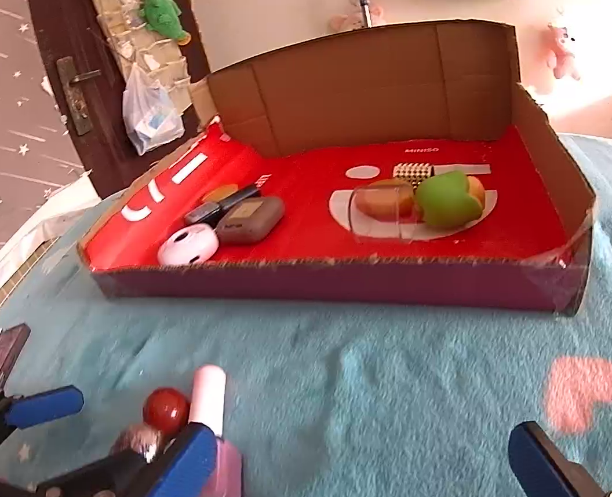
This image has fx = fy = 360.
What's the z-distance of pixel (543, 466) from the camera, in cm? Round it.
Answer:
6 centimeters
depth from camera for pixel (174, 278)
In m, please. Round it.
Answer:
0.23 meters
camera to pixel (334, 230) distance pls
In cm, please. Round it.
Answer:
26 centimeters
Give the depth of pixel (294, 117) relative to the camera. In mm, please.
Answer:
414 millimeters
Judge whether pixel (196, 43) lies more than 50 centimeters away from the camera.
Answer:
yes
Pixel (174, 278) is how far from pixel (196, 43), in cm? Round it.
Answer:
147 centimeters
